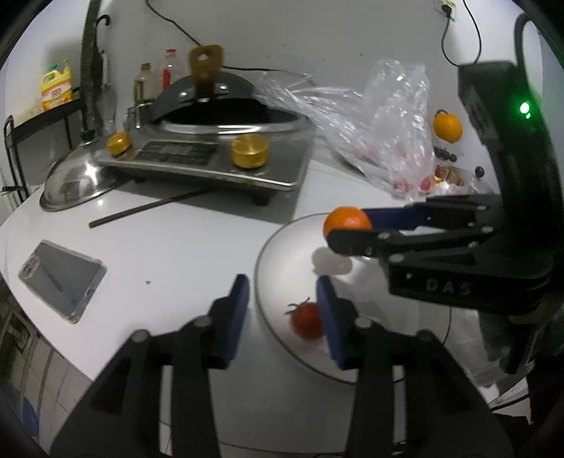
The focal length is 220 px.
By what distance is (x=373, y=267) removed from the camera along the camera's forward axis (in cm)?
20.7

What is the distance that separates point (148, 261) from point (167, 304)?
59 millimetres

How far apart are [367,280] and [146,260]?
223 mm

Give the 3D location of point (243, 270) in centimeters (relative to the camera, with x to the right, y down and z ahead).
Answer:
(-3.6, 4.0, 20.0)

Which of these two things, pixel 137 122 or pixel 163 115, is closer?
pixel 163 115

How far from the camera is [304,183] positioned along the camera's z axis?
1.172 ft

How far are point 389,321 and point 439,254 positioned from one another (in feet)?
0.37

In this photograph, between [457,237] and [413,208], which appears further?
[413,208]

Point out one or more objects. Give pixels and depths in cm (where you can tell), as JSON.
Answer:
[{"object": "clear bag", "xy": [381, 123]}, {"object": "phone", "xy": [62, 278]}, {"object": "chopstick", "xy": [148, 206], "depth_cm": 25.9}, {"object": "induction cooker", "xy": [212, 155], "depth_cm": 23.5}, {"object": "steel lid", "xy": [76, 181]}, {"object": "small red tomato", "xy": [307, 321], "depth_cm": 13.3}]

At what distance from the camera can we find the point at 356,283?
0.626 feet

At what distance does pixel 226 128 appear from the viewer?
0.27 metres

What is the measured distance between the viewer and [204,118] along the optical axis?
11.74 inches

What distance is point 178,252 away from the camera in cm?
20.6

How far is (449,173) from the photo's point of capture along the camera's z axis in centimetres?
40.0

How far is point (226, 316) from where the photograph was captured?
0.08 m

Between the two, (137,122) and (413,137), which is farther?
(137,122)

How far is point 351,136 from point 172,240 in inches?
14.12

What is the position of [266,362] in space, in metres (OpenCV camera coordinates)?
(-0.010, 0.096, 0.133)
